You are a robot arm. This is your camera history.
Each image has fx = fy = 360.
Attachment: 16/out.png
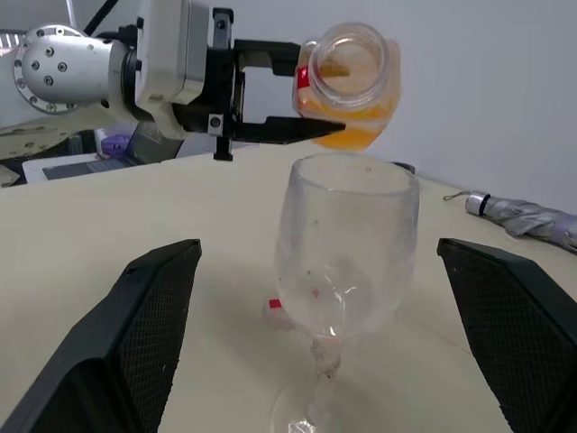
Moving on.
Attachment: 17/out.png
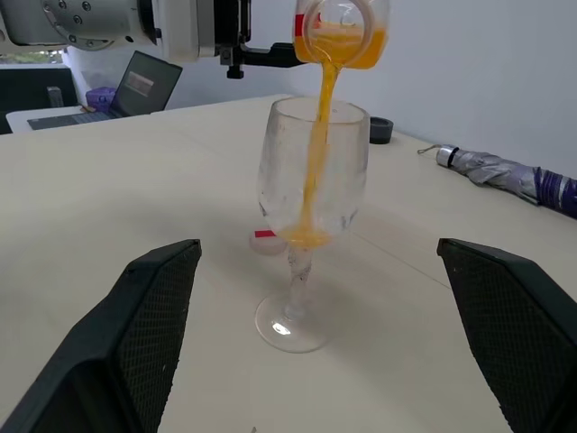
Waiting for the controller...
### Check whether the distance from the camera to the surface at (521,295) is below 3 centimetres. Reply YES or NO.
NO

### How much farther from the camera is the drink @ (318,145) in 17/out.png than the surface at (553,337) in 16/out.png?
14.1 centimetres

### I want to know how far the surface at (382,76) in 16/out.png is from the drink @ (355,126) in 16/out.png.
3.2 centimetres

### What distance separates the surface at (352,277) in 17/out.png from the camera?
33.9 centimetres

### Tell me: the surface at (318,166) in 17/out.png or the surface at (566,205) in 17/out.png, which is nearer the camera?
the surface at (318,166) in 17/out.png

